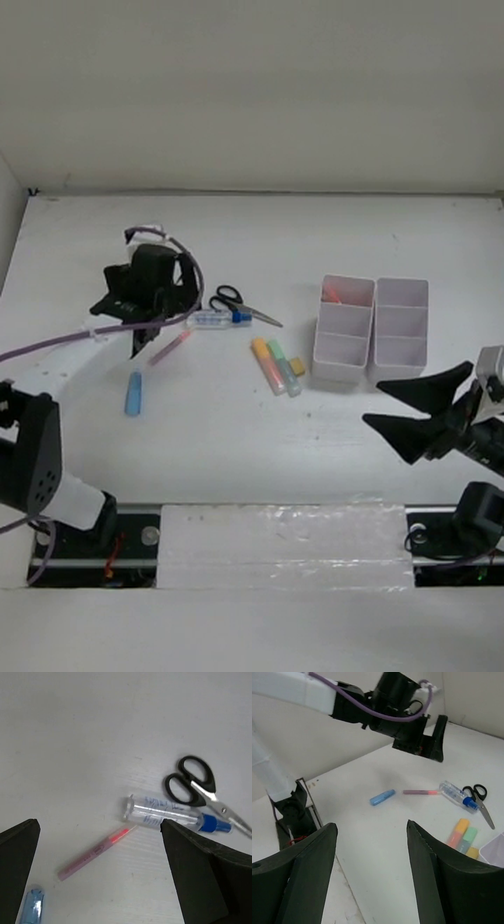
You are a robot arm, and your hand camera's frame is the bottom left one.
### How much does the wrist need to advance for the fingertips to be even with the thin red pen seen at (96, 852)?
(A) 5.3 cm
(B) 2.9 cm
B

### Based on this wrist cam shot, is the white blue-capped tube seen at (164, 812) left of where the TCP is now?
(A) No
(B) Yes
A

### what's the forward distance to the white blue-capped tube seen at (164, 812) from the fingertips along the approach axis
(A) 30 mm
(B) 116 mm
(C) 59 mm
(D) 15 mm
C

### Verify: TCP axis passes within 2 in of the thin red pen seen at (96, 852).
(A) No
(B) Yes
A

